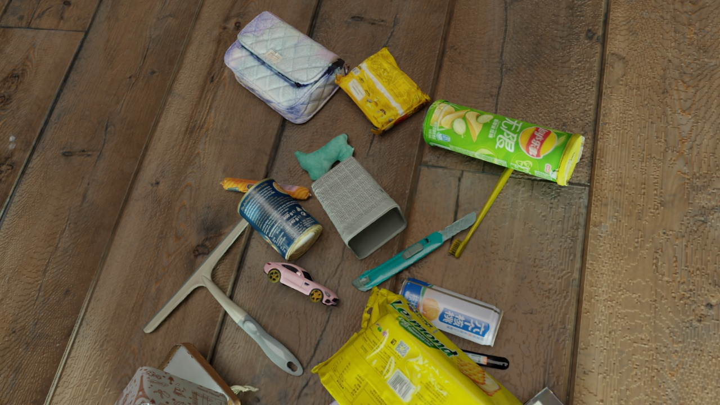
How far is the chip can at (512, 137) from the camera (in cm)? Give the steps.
Edge pixels: (423, 122), (578, 162)
True size across the view ~ 22.9 cm
Apparent size = sqrt((578 - 423)**2 + (162 - 122)**2) = 160 px
Focal length ~ 520 px
Depth = focal length * true size / apparent size = 520 * 22.9 / 160 = 74.4 cm
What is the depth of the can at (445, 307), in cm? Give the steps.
Edge pixels: (399, 292), (499, 327)
True size across the view ~ 14.1 cm
Apparent size = sqrt((499 - 399)**2 + (327 - 292)**2) = 106 px
Depth = focal length * true size / apparent size = 520 * 14.1 / 106 = 69.2 cm
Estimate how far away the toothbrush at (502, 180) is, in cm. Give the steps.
Edge pixels: (507, 168), (452, 255)
True size across the view ~ 15.1 cm
Apparent size = sqrt((507 - 452)**2 + (255 - 168)**2) = 103 px
Depth = focal length * true size / apparent size = 520 * 15.1 / 103 = 76.2 cm
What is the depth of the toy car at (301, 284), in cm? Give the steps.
Edge pixels: (264, 264), (339, 300)
True size across the view ~ 12.0 cm
Apparent size = sqrt((339 - 264)**2 + (300 - 264)**2) = 83 px
Depth = focal length * true size / apparent size = 520 * 12.0 / 83 = 75.2 cm
